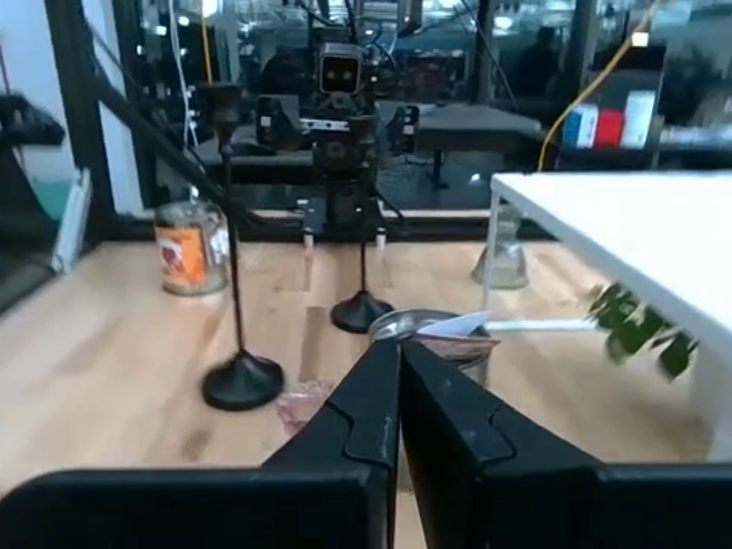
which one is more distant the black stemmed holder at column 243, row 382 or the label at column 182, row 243 label
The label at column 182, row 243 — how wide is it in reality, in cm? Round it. 5
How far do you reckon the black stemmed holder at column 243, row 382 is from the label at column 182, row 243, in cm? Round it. 23
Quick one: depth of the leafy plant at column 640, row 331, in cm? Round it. 36
